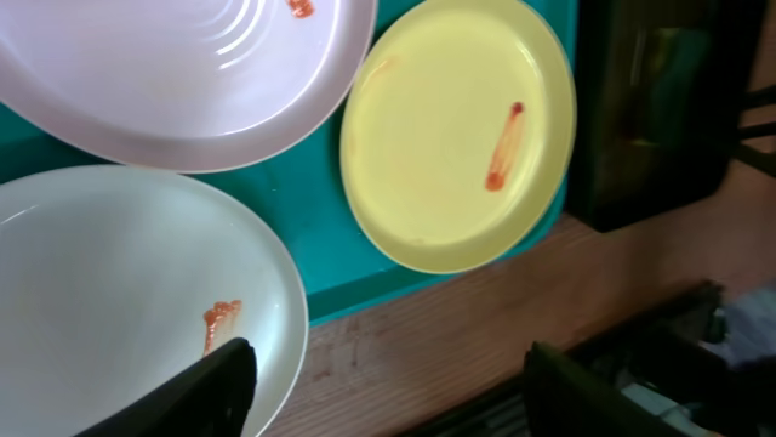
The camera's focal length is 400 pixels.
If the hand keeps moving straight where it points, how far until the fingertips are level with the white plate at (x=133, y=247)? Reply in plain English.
112 mm more.
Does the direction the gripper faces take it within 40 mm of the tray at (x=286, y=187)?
no
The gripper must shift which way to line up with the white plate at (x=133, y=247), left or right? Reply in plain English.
Left, as far as I can tell.
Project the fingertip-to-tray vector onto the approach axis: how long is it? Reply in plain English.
154 mm.
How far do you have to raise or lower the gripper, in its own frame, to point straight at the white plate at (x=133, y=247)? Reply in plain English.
Go 34 mm down.
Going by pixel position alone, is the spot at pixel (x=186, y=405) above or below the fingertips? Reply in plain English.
The spot at pixel (x=186, y=405) appears below the fingertips in the frame.
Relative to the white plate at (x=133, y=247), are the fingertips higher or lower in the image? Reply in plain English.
In the image, the fingertips appear lower than the white plate at (x=133, y=247).
